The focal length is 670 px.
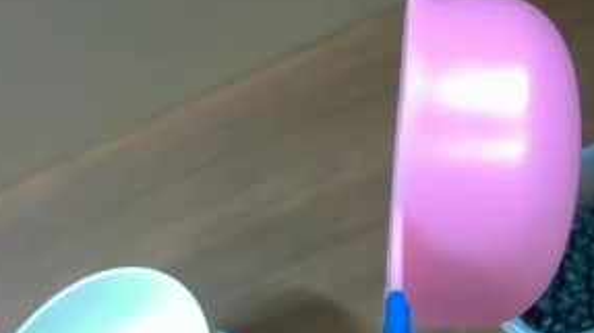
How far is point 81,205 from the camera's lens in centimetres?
68.7

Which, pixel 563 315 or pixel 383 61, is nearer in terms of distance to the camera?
pixel 563 315

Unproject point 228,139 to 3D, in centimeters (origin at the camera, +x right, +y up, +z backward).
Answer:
(-6.1, 2.6, -65.5)

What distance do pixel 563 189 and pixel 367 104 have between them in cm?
50.5

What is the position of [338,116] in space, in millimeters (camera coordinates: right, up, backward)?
(40, 45, -613)

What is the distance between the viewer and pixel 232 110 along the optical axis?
674mm

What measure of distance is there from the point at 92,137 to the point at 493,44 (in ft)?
2.153

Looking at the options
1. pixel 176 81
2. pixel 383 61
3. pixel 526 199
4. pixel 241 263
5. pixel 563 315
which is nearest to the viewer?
pixel 526 199

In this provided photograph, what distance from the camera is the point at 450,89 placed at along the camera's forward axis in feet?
0.348

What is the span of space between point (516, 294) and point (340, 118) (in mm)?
505

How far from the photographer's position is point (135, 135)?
2.344ft

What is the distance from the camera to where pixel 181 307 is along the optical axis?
464mm

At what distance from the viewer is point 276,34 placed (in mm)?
664

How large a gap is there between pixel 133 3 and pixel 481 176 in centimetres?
55.5

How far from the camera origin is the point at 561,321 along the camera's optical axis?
1.217ft

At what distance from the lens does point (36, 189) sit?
73.0cm

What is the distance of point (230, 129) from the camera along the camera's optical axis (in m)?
0.661

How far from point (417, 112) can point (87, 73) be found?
0.597 m

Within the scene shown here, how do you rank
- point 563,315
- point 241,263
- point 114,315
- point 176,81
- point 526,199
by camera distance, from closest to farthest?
point 526,199
point 563,315
point 114,315
point 241,263
point 176,81

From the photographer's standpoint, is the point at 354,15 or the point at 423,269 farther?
the point at 354,15

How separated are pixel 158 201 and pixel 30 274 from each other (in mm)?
136

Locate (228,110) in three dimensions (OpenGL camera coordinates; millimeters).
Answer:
(-63, 55, -677)

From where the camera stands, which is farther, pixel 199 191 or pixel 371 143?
pixel 199 191
